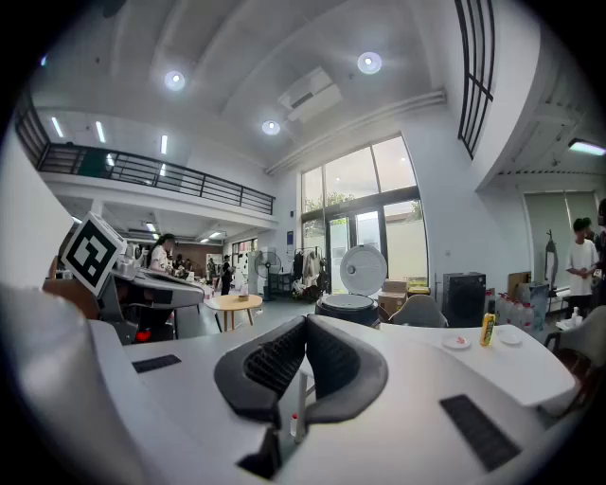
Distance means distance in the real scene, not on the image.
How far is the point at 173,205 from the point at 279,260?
4.170 meters

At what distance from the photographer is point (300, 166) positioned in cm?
544.9

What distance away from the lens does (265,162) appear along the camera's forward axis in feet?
18.748

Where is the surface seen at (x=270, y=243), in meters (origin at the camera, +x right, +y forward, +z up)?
(-1.598, 6.307, 0.082)

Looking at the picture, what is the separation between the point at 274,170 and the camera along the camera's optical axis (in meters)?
5.770

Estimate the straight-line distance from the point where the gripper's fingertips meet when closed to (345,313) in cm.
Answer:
54.0

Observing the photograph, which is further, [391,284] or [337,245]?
[337,245]

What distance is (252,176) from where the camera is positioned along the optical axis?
5411 millimetres

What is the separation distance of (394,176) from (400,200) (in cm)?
75.8

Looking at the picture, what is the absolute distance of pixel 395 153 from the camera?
11.501 feet

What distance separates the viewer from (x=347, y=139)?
4.135 m

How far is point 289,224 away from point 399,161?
170.82 inches

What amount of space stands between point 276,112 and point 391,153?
3812 mm

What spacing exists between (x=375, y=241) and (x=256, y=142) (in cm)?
559.8

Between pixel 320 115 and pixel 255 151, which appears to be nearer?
pixel 320 115

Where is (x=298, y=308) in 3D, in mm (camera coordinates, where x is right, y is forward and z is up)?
(-218, 4009, -1825)

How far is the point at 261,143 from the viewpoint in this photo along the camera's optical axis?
483.3 centimetres

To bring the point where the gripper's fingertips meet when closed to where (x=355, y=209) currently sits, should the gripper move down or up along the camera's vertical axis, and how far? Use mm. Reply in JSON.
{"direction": "up", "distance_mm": 1167}

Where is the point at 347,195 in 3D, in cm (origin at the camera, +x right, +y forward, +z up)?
(137.1, 449.9, 165.0)

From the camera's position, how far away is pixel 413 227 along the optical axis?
3.239 meters

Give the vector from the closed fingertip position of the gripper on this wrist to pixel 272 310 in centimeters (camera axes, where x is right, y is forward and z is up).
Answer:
(-96.3, 375.6, -178.7)

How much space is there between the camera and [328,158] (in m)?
4.957

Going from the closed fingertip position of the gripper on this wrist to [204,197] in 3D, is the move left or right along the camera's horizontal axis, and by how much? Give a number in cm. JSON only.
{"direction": "left", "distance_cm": 329.4}

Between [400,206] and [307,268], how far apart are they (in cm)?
333.0

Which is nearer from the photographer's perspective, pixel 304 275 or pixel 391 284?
pixel 391 284
